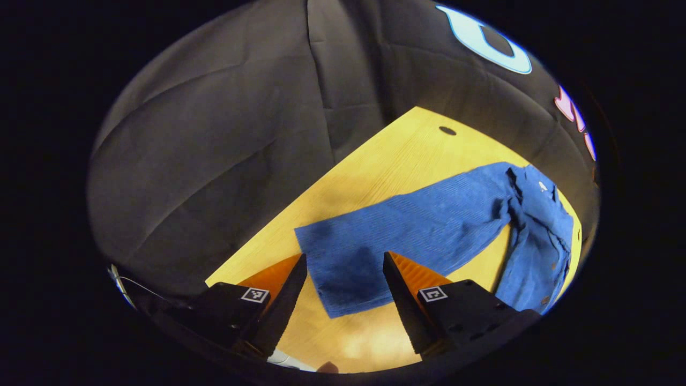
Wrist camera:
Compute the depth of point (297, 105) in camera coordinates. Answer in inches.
20.7 in
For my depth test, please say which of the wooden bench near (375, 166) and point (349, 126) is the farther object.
Point (349, 126)
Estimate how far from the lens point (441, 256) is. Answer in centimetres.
17.0 cm
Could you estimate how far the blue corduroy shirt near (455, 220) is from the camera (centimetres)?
20.2 cm
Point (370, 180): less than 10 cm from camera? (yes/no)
No
